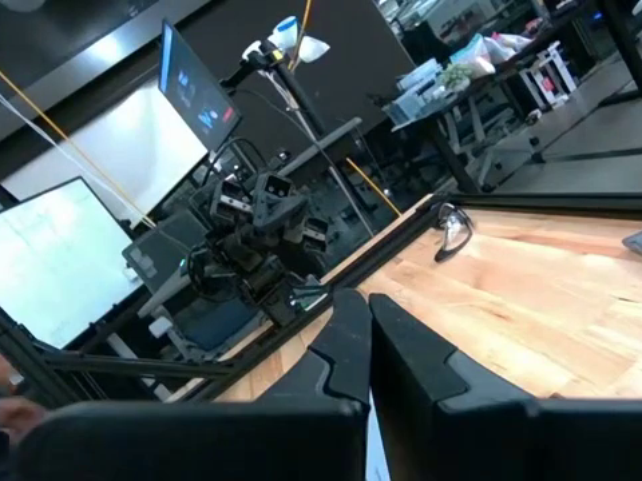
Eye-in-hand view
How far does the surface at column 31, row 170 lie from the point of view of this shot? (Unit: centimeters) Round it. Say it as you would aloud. two hundred ninety-three centimetres
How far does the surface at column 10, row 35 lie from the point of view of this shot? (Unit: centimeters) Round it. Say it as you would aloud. two hundred seventy-one centimetres
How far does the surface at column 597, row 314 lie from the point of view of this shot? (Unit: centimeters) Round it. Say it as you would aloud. thirty-five centimetres
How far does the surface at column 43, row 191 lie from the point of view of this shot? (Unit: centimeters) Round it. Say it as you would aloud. two hundred eighty-one centimetres
